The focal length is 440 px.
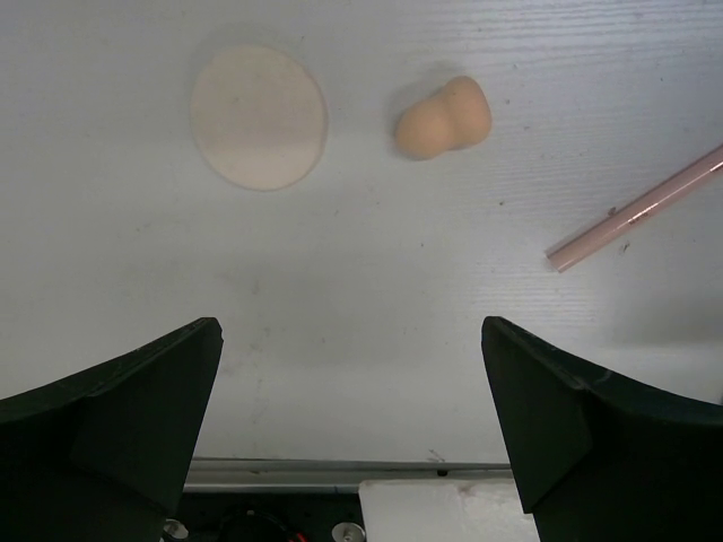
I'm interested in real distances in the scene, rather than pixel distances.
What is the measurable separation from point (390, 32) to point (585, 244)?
0.184 m

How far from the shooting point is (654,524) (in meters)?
0.066

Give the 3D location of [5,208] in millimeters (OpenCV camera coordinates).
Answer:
(-270, -52, 329)

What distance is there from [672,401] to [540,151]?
9.08 inches

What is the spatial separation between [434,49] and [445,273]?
0.143 meters

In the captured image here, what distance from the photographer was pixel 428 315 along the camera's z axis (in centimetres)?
32.3

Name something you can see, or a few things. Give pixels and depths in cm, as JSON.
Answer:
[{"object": "pink pencil", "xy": [633, 211], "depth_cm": 28.2}]

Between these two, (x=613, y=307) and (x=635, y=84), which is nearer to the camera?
(x=635, y=84)

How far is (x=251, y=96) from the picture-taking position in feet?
0.902

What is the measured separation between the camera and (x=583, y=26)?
0.820 ft

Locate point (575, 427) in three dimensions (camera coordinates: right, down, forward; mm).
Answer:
(41, 29, 84)

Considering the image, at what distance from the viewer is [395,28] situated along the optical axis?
10.25 inches

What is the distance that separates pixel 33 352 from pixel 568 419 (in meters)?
0.434

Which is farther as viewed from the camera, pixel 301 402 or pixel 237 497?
pixel 237 497

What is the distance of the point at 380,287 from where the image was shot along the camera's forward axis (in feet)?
1.046

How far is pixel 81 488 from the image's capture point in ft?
0.261

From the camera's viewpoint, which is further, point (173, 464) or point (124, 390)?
point (173, 464)

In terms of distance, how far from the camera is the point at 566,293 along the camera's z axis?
0.305m
